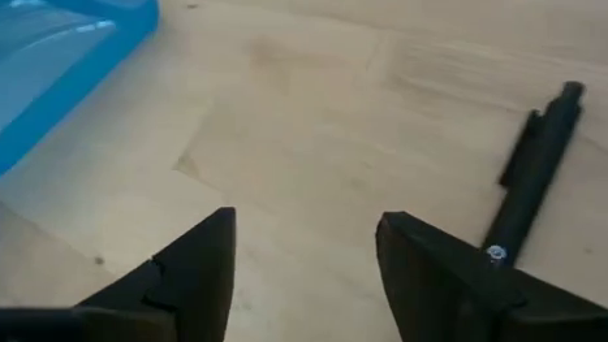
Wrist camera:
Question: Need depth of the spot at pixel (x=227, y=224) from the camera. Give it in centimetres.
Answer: 9.4

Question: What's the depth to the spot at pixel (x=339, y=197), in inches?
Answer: 5.9

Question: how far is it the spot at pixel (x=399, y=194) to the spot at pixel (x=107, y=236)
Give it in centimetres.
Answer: 11.2

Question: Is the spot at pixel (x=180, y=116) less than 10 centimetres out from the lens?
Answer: no

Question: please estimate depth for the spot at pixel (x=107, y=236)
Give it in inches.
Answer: 6.4

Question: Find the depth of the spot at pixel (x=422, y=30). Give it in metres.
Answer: 0.176

